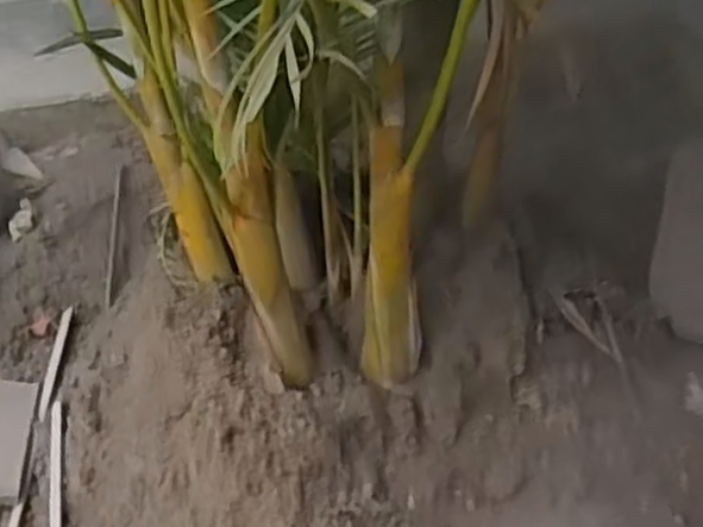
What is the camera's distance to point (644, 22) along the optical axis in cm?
179.5

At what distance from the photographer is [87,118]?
161.4 cm

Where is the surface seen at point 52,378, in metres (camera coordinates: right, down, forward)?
(-0.396, 0.152, 1.213)

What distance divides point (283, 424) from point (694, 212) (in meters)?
0.707

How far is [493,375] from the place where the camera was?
3.343ft

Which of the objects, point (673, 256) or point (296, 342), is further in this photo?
point (673, 256)

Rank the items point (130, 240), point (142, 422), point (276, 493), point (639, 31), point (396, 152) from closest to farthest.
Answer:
point (396, 152) → point (276, 493) → point (142, 422) → point (130, 240) → point (639, 31)

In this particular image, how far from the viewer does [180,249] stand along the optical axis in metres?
1.125

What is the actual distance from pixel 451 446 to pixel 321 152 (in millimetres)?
347

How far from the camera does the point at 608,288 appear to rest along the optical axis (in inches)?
44.90

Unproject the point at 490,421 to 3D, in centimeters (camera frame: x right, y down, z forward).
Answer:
(15.0, 17.1, 101.9)

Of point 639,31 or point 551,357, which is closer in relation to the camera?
point 551,357

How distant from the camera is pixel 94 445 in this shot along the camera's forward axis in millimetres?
1065

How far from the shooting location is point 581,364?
106.5 centimetres

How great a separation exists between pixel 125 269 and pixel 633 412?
0.766 meters

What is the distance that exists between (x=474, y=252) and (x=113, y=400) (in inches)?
17.90

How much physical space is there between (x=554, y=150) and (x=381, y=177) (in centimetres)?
40.7

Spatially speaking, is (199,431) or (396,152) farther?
(199,431)

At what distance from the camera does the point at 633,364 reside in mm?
1091

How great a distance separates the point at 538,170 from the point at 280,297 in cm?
42.7

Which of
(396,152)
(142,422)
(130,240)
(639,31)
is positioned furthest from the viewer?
(639,31)

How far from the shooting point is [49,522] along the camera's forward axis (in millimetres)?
1016

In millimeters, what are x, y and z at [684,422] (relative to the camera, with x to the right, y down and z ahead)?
(376, 181, 1085)
